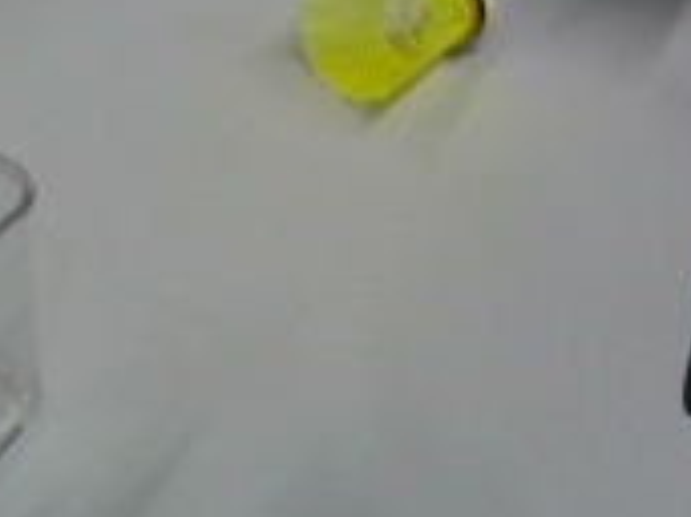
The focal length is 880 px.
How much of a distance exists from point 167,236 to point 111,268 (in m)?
0.023

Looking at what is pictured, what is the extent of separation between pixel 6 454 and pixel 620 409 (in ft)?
0.569

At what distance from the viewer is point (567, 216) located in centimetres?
33.0

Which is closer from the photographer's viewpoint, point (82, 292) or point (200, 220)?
point (82, 292)

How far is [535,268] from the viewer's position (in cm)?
30.7

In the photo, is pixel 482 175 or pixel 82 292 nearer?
pixel 82 292

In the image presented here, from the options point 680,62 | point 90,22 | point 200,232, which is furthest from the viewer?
point 680,62

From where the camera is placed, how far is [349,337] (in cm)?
27.1

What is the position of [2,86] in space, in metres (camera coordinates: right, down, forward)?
(-0.133, -0.066, 0.320)

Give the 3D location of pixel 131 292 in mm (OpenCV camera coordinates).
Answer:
(-66, 11, 265)

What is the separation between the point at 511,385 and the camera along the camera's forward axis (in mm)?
272

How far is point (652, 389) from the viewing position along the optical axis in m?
0.282

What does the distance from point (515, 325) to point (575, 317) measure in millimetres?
21

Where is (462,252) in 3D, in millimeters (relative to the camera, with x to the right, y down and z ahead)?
(37, -2, 307)

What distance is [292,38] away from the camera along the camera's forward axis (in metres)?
0.377

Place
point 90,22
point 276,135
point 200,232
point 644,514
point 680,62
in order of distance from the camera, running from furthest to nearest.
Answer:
1. point 680,62
2. point 90,22
3. point 276,135
4. point 200,232
5. point 644,514

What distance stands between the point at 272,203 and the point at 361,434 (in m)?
0.092

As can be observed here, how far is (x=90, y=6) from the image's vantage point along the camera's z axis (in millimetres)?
368

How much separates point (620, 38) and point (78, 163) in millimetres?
258

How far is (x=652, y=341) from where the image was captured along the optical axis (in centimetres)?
29.6

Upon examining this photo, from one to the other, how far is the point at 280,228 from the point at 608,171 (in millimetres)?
132

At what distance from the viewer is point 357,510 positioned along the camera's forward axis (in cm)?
23.3

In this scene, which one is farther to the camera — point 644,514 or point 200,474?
point 644,514
